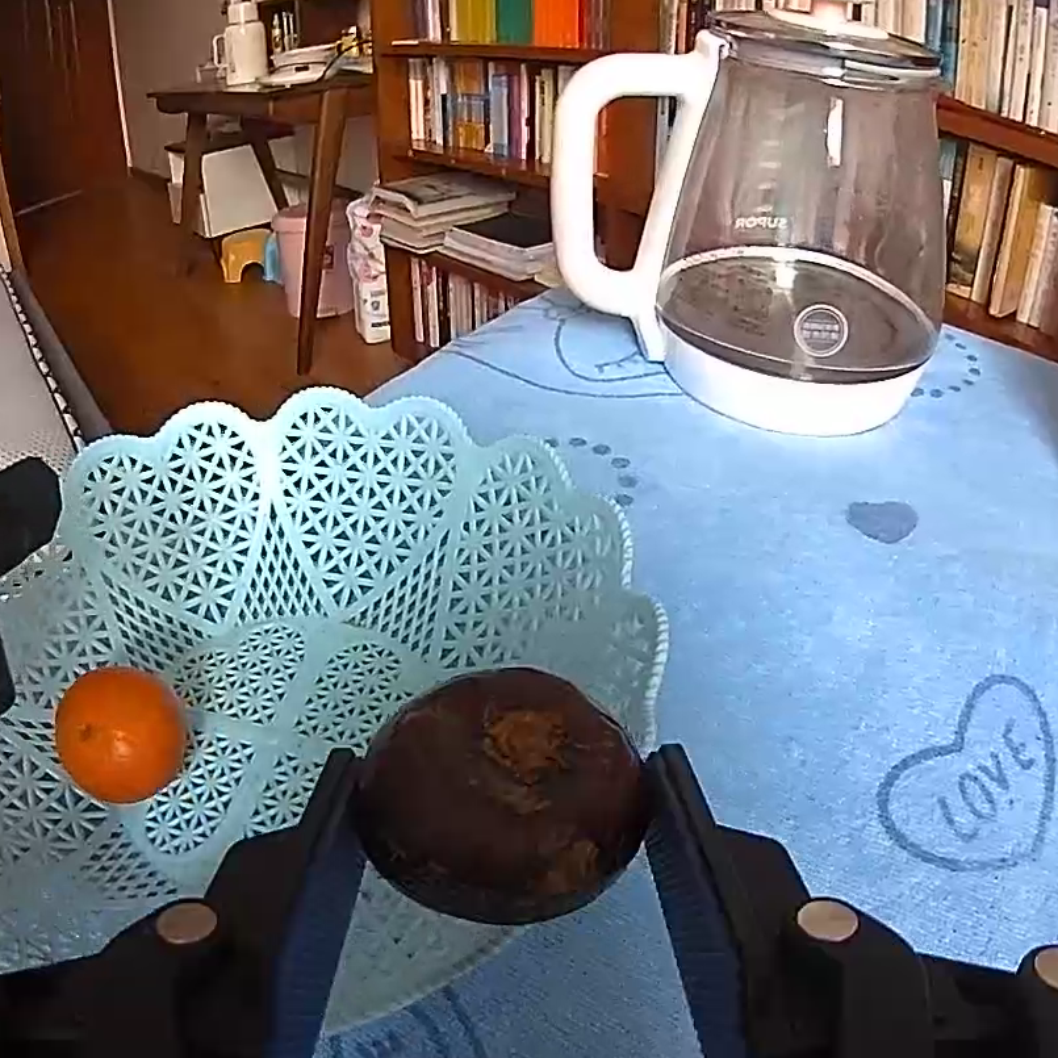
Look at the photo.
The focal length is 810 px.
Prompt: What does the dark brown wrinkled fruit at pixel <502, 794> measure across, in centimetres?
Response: I'd say 3.9 centimetres.

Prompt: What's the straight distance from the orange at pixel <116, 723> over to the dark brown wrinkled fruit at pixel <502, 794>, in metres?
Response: ~0.132 metres

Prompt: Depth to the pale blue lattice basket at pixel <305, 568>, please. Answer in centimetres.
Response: 27.1 centimetres, roughly.

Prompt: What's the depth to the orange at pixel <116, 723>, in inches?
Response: Close to 7.5 inches.

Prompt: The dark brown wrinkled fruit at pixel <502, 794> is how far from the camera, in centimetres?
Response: The dark brown wrinkled fruit at pixel <502, 794> sits about 10.5 centimetres away.

